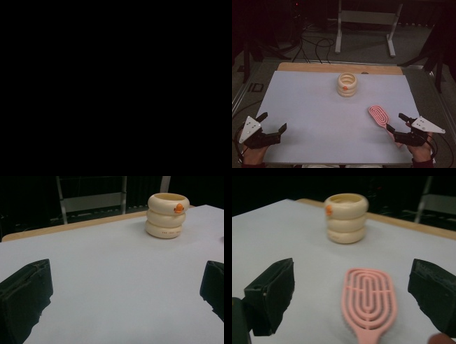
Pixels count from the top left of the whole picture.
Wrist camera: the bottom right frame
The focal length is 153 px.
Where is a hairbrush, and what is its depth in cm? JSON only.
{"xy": [369, 297], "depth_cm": 21.4}
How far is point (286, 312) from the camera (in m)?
0.235
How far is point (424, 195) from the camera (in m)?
1.468
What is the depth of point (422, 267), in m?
0.084
